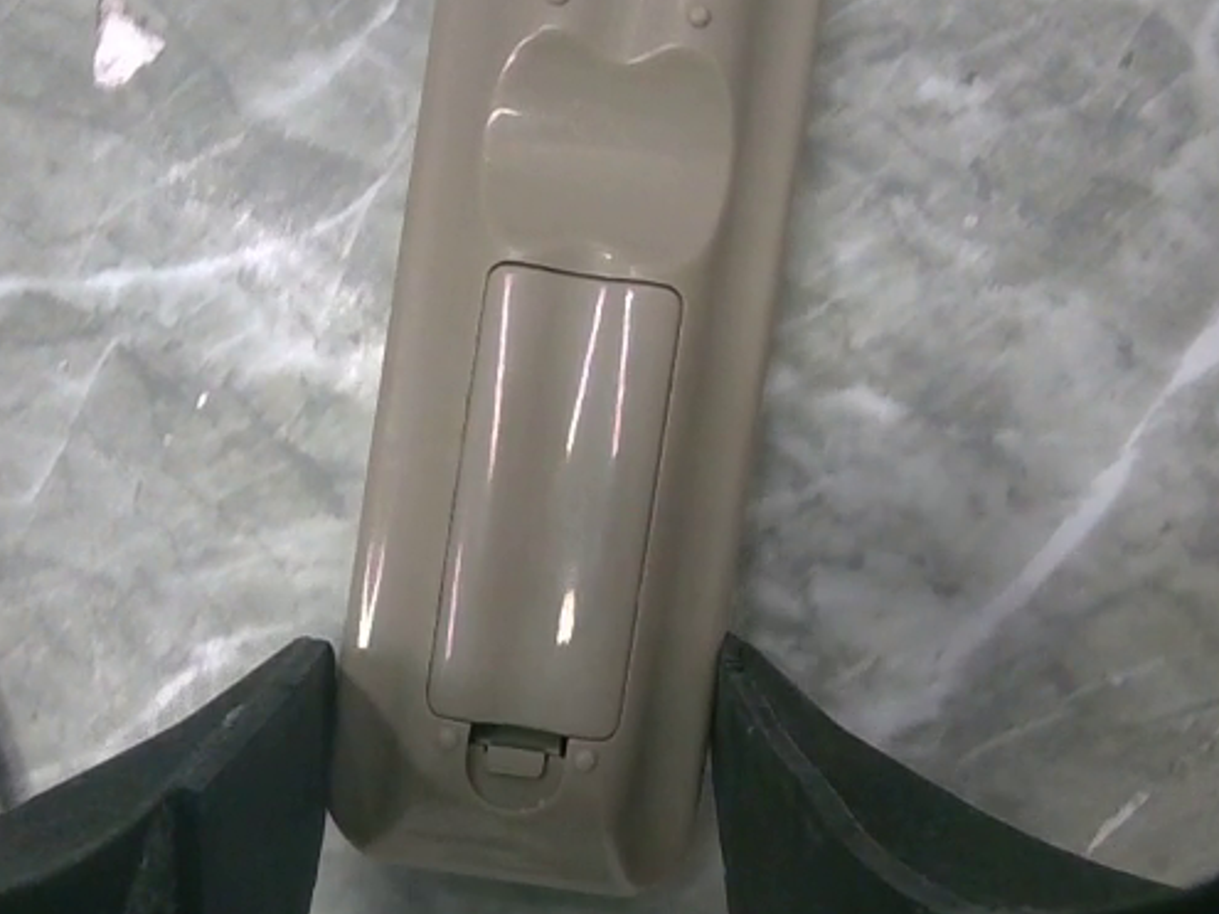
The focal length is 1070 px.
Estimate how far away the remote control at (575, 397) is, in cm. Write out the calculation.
Real span ≈ 4.8 cm
Edges: (384, 369), (754, 424)
Apparent span = √((754 - 384)² + (424 - 369)²) = 374 px
Distance from the camera = focal length × real span / apparent span = 1070 × 4.8 / 374 = 13.7 cm
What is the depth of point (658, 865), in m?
0.138
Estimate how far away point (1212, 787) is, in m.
0.151
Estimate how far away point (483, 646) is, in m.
0.132
